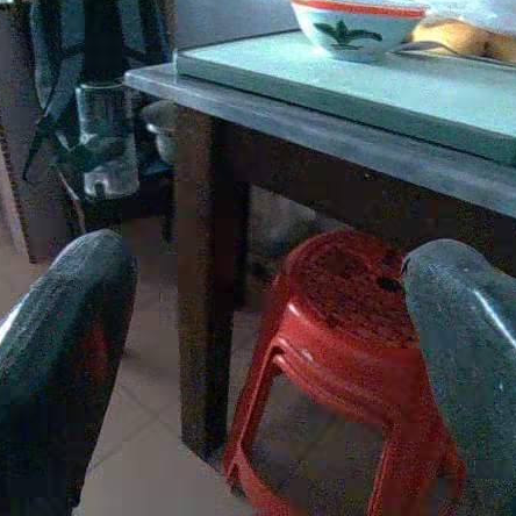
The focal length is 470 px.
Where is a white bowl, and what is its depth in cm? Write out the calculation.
Location: (356, 23)
Opposite edges: (297, 21), (412, 36)
Span in the image = √((412 − 297)² + (36 − 21)²) = 116 px
True span ≈ 12.2 cm
Depth = focal length × true span ÷ span in the image = 470 × 12.2 ÷ 116 = 49.4 cm
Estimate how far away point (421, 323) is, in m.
0.10
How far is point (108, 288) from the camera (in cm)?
8.2
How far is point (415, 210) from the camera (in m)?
0.36
